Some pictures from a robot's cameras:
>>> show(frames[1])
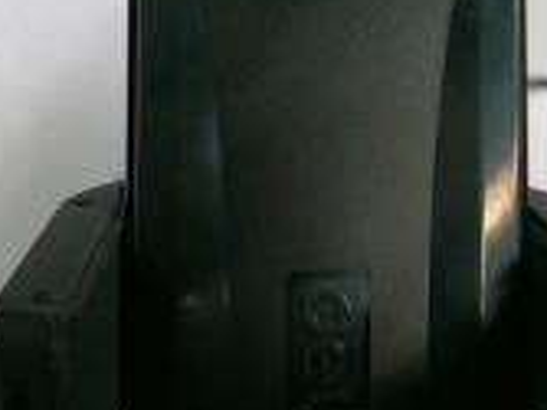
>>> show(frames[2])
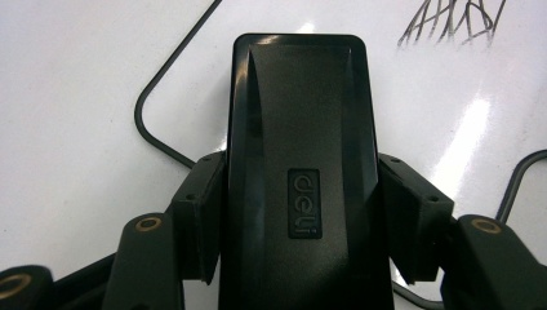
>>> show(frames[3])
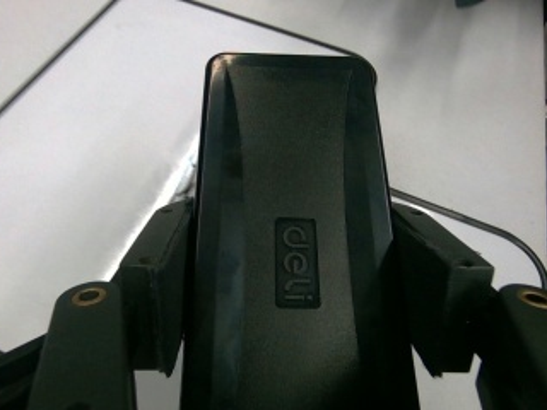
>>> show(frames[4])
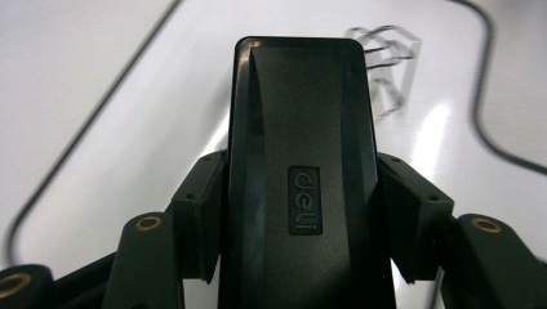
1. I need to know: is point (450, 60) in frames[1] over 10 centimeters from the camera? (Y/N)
N
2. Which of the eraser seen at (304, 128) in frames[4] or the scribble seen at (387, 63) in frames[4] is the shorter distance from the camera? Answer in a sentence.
It looks like the eraser is nearer.
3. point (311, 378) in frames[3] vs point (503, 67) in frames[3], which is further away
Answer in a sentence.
Point (503, 67) in frames[3] is farther.
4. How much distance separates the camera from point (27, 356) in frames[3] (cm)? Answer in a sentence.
The camera is 5.8 centimeters from point (27, 356) in frames[3].
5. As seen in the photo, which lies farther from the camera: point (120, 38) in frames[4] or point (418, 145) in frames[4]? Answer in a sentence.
That would be point (120, 38) in frames[4].
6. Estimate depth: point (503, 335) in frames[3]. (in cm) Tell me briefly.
Somewhere near 5.9 centimeters.
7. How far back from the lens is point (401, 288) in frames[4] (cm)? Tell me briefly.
Around 9.4 centimeters.
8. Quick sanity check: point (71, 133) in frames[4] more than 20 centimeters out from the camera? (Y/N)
N
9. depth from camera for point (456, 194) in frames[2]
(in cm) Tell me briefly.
About 11.1 centimeters.
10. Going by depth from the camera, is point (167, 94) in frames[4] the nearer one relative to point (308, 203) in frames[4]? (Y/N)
N
